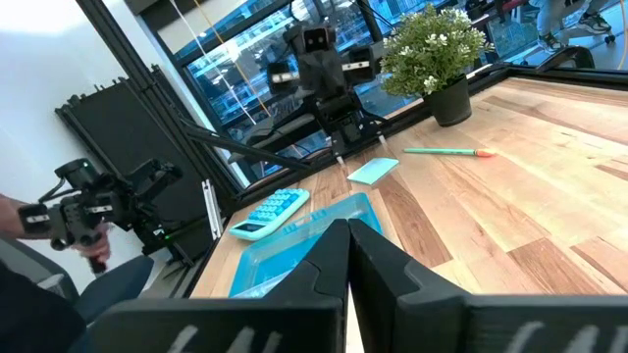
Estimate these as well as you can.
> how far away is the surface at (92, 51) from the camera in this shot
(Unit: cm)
330.5 centimeters or so.
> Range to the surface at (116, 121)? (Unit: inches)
I'd estimate 113.6 inches.
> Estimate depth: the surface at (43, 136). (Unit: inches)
98.0 inches or so.
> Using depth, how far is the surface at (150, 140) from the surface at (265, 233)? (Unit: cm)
I get 289.7 centimeters.
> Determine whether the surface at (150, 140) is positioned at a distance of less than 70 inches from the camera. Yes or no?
No.
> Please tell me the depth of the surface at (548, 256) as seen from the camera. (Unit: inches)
About 10.7 inches.
